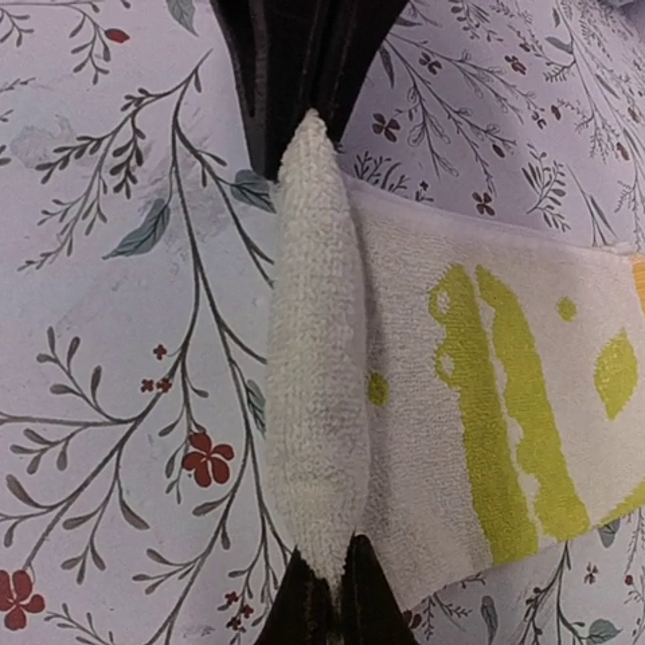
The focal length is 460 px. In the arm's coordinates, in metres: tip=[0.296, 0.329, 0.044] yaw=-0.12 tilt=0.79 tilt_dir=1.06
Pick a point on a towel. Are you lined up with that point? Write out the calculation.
Towel: at (528, 415)
Spot straight below the gripper: (334, 553)
Offset right in the image ≈ 0.095 m
Offset up in the image ≈ 0.033 m
Image right, in the arm's axes = (cos(yaw), sin(yaw)) = (cos(-0.12), sin(-0.12)) = (0.993, -0.120)
Image up, in the arm's axes = (-sin(yaw), cos(yaw)) = (0.120, 0.993)
Move = offset right · image right + offset up · image up = 0.095 · (0.993, -0.120) + 0.033 · (0.120, 0.993) = (0.098, 0.021) m
New position = tip + move = (0.296, 0.329) + (0.098, 0.021) = (0.394, 0.350) m
Distance to move = √(0.098² + 0.021²) = 0.100 m
Lined up (within 0.02 m)? 0.100 ≥ 0.02, so no
